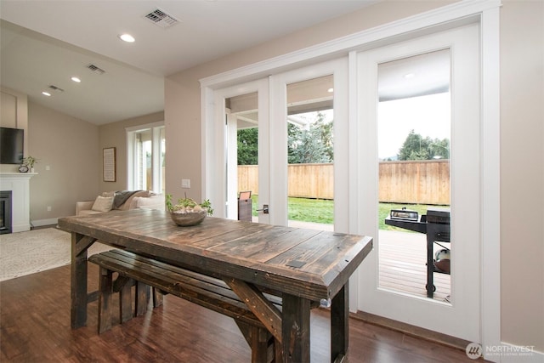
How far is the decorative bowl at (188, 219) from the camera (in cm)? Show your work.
Opposite edges: (170, 217), (207, 215)
Actual span ≈ 23.7 cm
Span in pixels = sqrt((207 - 170)^2 + (217 - 215)^2) = 37 px
Focal length ≈ 250 px
Distance from the camera = focal length * actual span / span in pixels = 250 * 23.7 / 37 = 160.1 cm
